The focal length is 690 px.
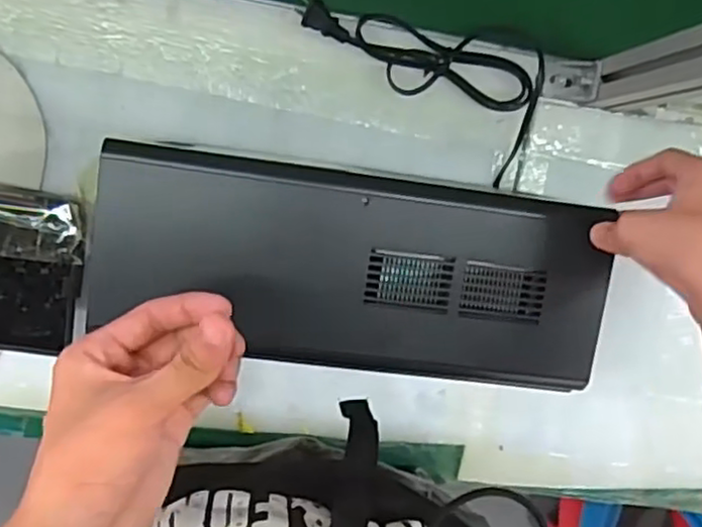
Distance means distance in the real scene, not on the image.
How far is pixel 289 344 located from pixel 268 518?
0.138 m

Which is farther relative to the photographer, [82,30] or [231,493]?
[82,30]

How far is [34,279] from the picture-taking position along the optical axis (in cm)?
60.0

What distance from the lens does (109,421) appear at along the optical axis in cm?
30.0

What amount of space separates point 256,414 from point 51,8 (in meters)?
0.410

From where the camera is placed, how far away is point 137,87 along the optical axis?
0.617 metres

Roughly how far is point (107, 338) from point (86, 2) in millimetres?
390

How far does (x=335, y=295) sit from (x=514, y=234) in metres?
0.132

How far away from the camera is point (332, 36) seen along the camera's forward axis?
0.609 meters

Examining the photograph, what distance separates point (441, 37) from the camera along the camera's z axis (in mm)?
626

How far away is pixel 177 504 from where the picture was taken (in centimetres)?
38.5

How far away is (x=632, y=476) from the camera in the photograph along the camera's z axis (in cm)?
71.9

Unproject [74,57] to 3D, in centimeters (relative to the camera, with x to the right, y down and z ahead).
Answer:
(-24.4, -18.2, 60.7)

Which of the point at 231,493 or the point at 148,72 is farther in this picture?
the point at 148,72

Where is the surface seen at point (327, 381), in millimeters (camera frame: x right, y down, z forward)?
(-23, 115, 670)

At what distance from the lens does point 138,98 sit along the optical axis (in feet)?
2.034

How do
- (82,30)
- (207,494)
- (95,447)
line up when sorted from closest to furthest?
1. (95,447)
2. (207,494)
3. (82,30)

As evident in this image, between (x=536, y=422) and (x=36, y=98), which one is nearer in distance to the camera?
(x=36, y=98)

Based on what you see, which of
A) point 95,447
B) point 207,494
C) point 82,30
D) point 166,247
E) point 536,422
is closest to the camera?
point 95,447

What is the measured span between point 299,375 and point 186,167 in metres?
0.281

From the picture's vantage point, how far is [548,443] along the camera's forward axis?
2.335 ft

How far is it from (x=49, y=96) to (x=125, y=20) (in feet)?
0.312

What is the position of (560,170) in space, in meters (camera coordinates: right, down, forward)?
(0.203, -0.091, 0.667)
